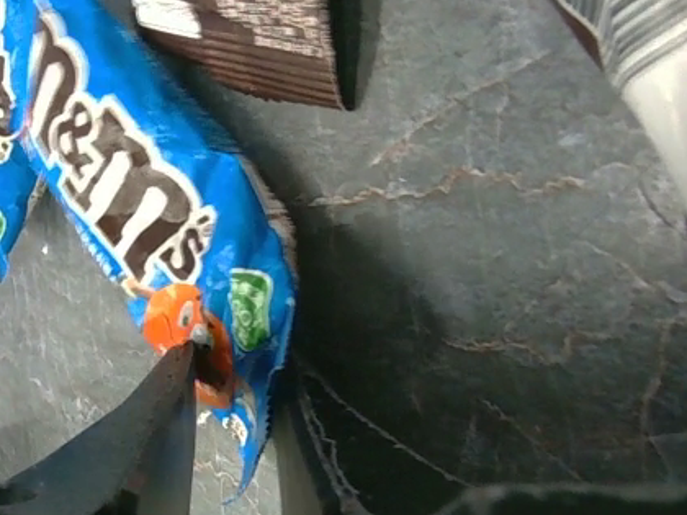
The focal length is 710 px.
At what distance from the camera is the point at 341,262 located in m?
0.14

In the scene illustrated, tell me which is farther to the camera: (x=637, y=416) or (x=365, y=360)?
(x=365, y=360)

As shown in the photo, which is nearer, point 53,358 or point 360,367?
point 360,367

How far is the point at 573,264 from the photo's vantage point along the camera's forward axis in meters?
0.10

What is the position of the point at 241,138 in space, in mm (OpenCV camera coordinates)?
(-23, -26, 154)

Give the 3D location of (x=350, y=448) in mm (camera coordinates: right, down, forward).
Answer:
(1, 24, 90)

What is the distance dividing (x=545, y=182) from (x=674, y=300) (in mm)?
23

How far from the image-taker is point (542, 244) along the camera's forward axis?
10.6 cm

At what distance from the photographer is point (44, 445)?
11.32 inches

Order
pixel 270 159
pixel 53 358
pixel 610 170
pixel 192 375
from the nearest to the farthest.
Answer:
pixel 610 170 → pixel 192 375 → pixel 270 159 → pixel 53 358

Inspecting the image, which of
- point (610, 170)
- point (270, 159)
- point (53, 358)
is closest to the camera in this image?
point (610, 170)

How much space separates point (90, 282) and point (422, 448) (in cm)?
14.1

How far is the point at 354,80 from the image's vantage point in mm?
128

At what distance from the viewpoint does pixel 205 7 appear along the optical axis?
131 millimetres

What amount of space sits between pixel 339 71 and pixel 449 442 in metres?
0.07

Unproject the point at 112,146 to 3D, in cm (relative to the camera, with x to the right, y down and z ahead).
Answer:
(-5.1, -2.5, 15.2)

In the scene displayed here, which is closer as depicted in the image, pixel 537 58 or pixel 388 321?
pixel 537 58

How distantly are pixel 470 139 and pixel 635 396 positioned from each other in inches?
1.70

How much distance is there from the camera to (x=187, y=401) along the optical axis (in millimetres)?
105

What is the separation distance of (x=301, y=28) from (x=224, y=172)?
32mm

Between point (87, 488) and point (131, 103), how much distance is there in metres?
0.10

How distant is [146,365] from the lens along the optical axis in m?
0.20

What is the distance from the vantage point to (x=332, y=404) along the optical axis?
10.8cm
